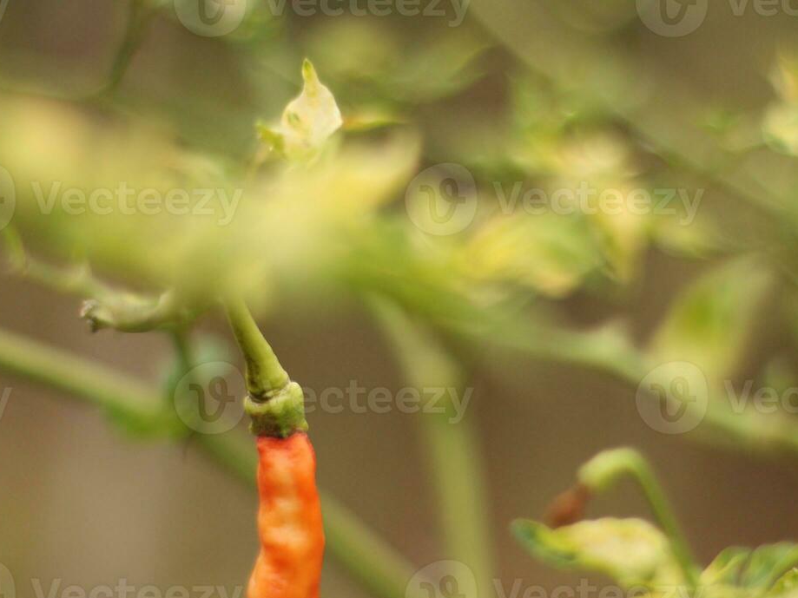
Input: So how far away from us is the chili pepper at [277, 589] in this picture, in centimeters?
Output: 21.3 cm.
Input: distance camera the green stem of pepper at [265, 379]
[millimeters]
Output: 211 mm.
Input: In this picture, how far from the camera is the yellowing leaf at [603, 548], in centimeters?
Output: 23.4 cm.
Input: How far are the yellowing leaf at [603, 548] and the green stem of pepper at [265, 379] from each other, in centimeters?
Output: 5.2 cm.
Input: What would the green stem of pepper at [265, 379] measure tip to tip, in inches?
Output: 0.7 in.
